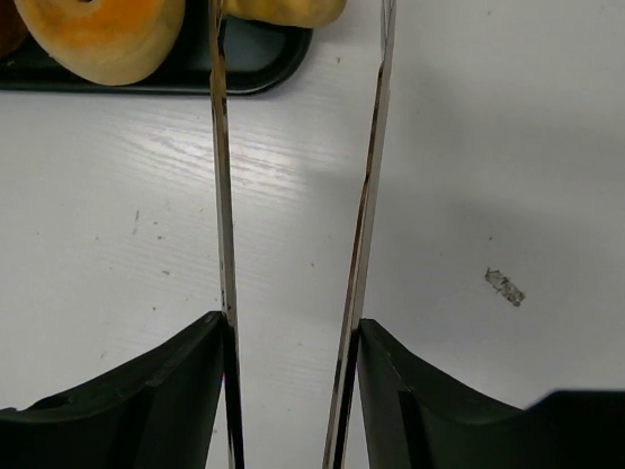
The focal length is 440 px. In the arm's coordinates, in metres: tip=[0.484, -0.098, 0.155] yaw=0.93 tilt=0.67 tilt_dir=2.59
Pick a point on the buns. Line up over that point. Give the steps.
Buns: pixel (105, 34)
Spot straight below the gripper: (314, 256)
Gap right in the image: about -0.099 m
Gap up in the image: about 0.117 m
Image right, in the arm's axes = (cos(yaw), sin(yaw)) = (cos(0.93), sin(0.93)) = (0.598, 0.802)
Image up, in the arm's axes = (-sin(yaw), cos(yaw)) = (-0.802, 0.598)
Move = gap right * image right + gap up * image up = -0.099 * (0.598, 0.802) + 0.117 * (-0.802, 0.598) = (-0.153, -0.009) m
Goal = tip + move = (0.484, -0.098) + (-0.153, -0.009) = (0.331, -0.107) m
Length of the move = sqrt((-0.153)^2 + (-0.009)^2) = 0.153 m
Lined up already (within 0.02 m)? 0.153 >= 0.02, so no
